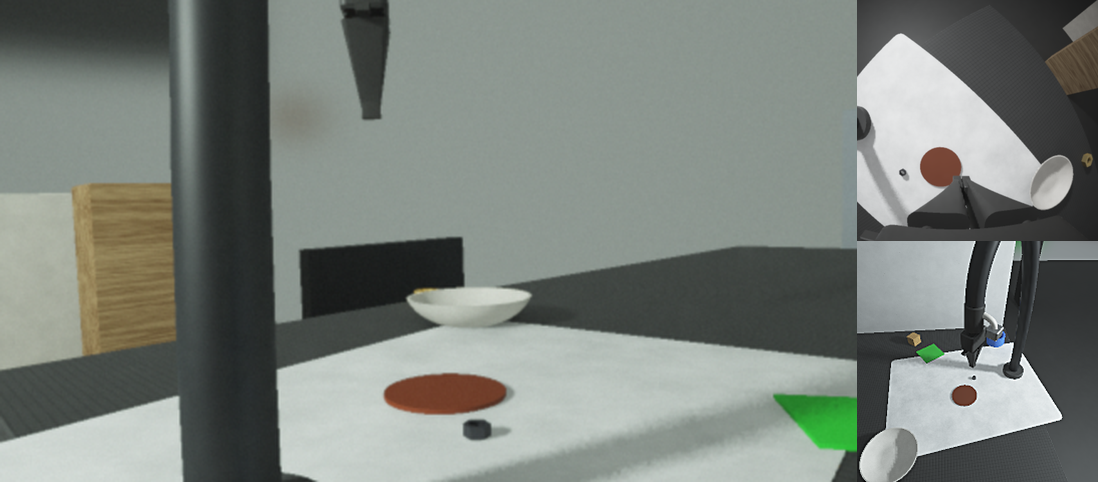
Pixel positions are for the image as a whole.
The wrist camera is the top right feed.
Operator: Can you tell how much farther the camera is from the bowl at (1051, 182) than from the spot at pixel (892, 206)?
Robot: ~82 millimeters
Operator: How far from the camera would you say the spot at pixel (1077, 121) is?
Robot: ~411 millimeters
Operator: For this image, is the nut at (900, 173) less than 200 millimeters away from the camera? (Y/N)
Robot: N
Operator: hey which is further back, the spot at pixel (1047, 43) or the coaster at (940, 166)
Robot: the spot at pixel (1047, 43)
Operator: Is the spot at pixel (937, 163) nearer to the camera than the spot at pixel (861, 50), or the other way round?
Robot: the spot at pixel (937, 163)
